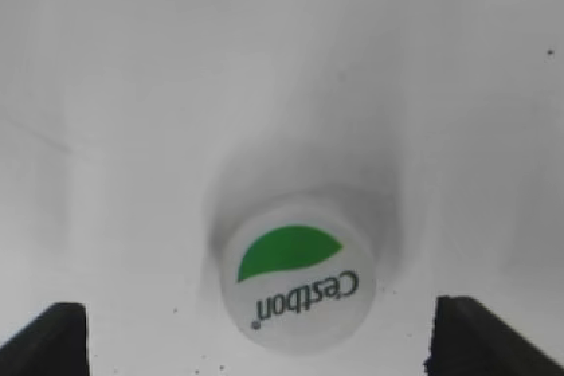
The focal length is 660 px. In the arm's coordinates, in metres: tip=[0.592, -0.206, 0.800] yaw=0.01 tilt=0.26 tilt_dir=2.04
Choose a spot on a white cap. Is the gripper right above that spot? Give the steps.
White cap: at (298, 277)
Going straight down, the gripper lands at: (265, 335)
Offset right in the image ≈ 0.007 m
Offset up in the image ≈ 0.012 m
Image right, in the arm's axes = (cos(yaw), sin(yaw)) = (cos(0.01), sin(0.01)) = (1.000, 0.010)
Image up, in the arm's axes = (-sin(yaw), cos(yaw)) = (-0.010, 1.000)
Move = offset right × image right + offset up × image up = 0.007 × (1.000, 0.010) + 0.012 × (-0.010, 1.000) = (0.007, 0.012) m
Goal = tip + move = (0.592, -0.206) + (0.007, 0.012) = (0.599, -0.194) m
Length of the move = √(0.007² + 0.012²) = 0.014 m
Lined up (within 0.02 m)? 0.014 < 0.02, so yes
